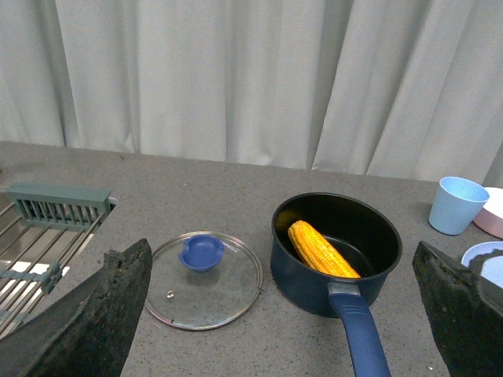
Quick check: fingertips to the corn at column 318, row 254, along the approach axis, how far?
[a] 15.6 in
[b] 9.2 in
b
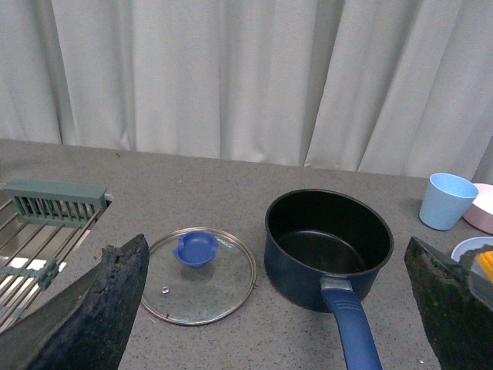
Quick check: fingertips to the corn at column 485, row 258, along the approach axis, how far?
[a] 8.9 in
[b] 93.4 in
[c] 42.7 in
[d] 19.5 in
a
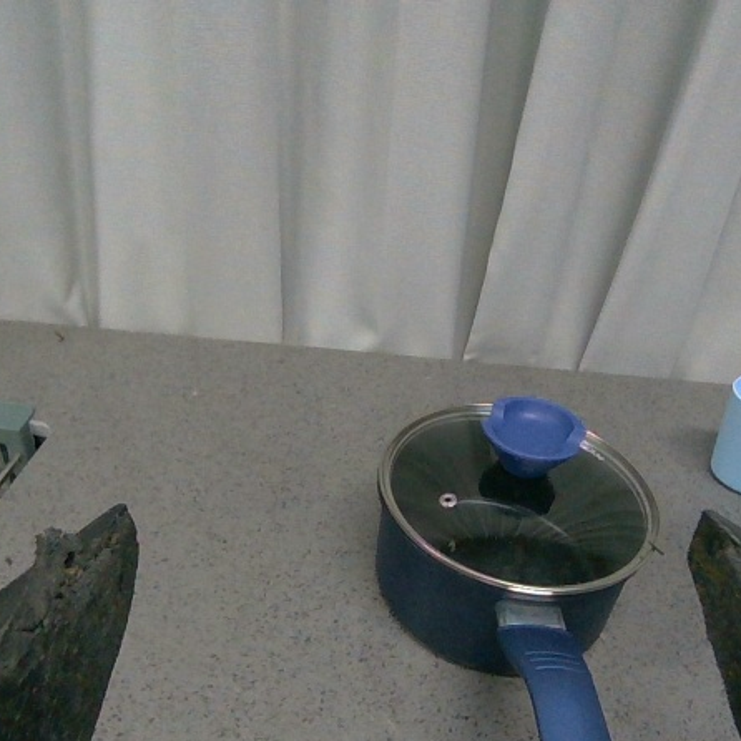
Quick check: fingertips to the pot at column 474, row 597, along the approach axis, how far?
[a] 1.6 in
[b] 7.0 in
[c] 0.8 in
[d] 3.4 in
b
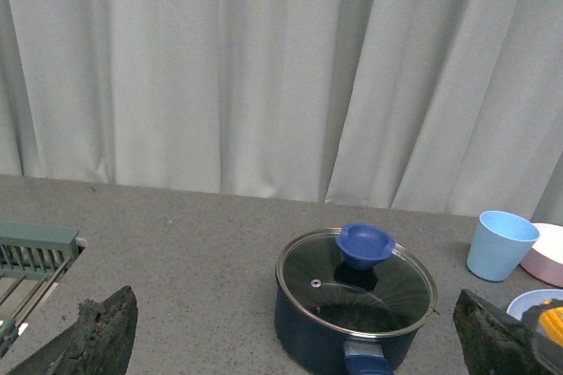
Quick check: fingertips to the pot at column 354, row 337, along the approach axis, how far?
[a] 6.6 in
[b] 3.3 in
a
